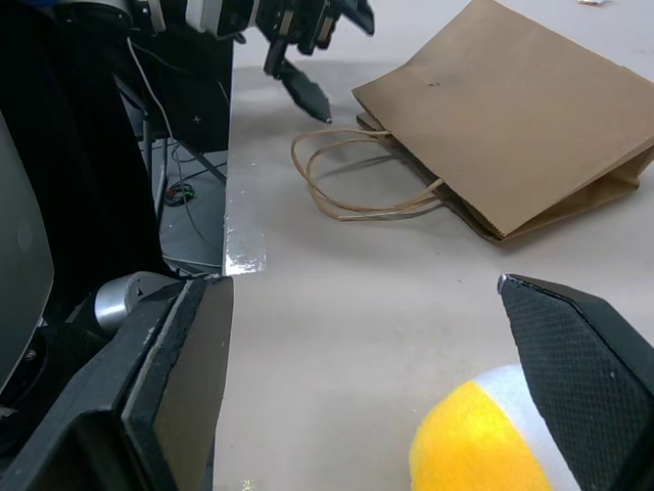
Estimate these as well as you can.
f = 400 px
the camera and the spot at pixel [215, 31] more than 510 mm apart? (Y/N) N
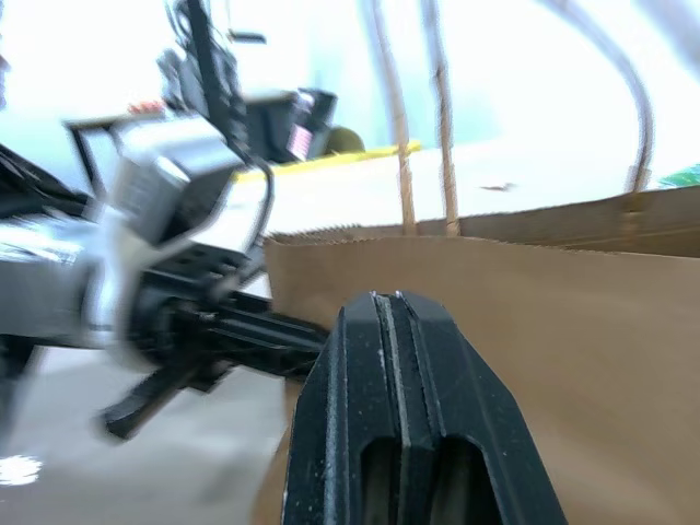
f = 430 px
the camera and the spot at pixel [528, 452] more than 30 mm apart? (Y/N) Y
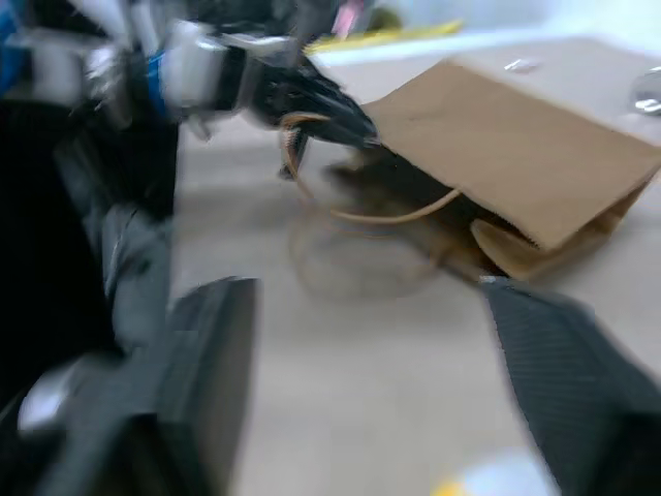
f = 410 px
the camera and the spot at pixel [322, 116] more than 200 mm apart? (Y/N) Y
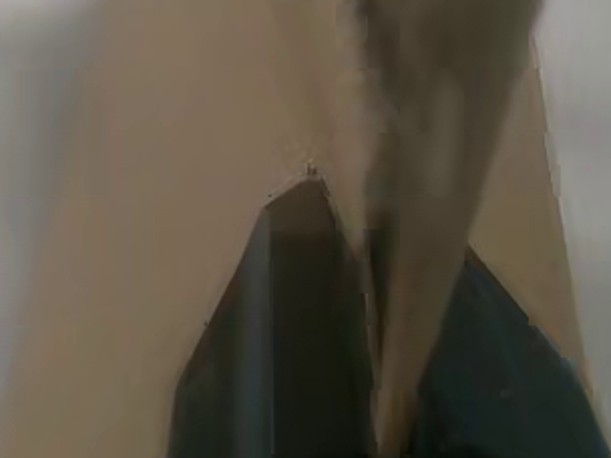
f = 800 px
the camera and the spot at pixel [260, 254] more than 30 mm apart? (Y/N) Y
